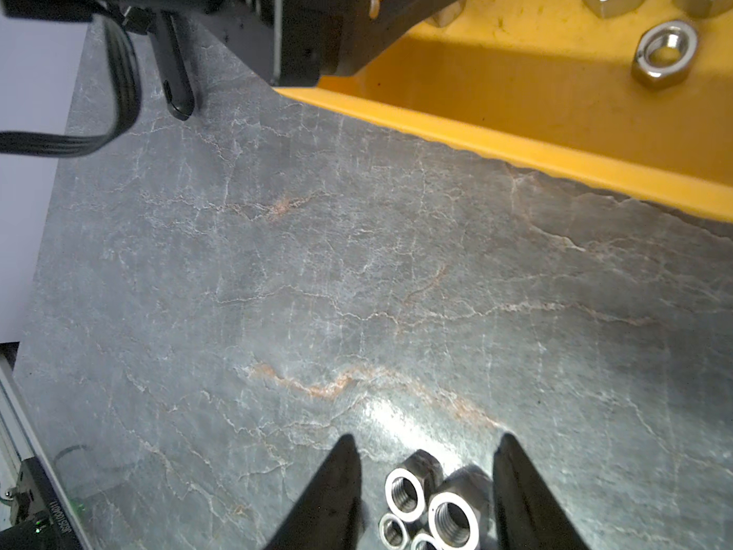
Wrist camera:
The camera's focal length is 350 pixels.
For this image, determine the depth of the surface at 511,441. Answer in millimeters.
131 millimeters

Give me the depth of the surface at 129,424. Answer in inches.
14 inches

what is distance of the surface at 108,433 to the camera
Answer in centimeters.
37 centimeters

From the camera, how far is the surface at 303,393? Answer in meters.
0.22 meters

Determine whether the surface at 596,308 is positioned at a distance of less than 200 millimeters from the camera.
Yep

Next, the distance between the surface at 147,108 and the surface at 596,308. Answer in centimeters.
40 centimeters

